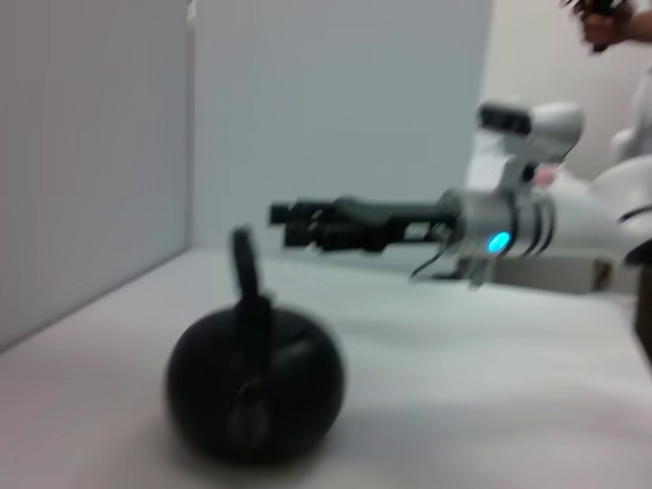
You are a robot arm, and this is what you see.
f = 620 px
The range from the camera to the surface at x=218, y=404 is 0.394 m.
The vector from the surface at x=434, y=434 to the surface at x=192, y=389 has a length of 0.200 m.
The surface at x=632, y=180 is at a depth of 0.522 m.
